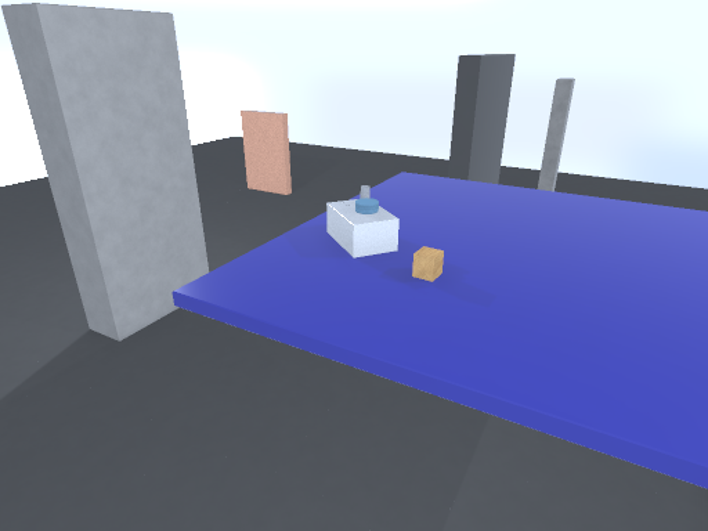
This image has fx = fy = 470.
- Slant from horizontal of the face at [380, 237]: 90 degrees
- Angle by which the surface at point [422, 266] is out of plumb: 0 degrees
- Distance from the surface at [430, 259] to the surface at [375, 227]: 152 millimetres
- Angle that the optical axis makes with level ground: 25 degrees
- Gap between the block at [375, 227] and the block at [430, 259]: 94 millimetres
